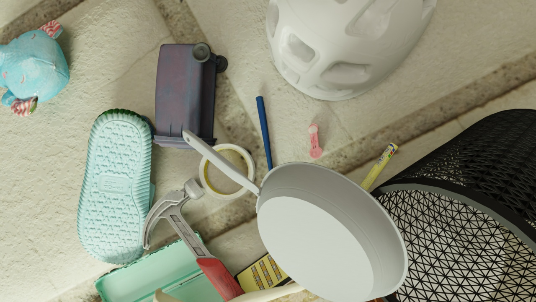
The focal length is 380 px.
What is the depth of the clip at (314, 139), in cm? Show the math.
Edges: (314, 123), (316, 159)
Actual size ≈ 5.7 cm
Apparent size = √((316 − 314)² + (159 − 123)²) = 36 px
Depth = focal length × actual size ÷ apparent size = 380 × 5.7 ÷ 36 = 60.2 cm
